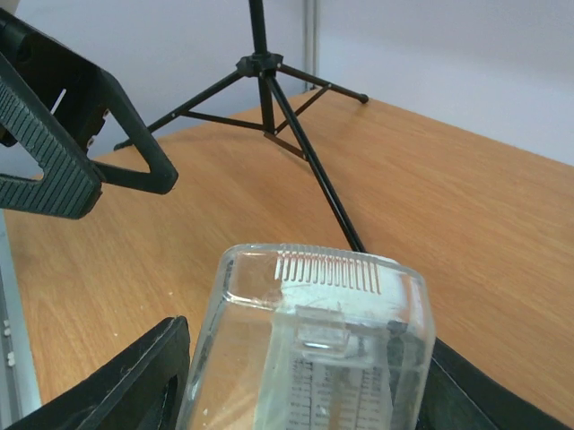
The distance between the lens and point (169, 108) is 707 mm.
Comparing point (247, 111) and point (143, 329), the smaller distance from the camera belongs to point (143, 329).
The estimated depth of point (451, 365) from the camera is 65 mm.
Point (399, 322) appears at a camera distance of 66 mm.
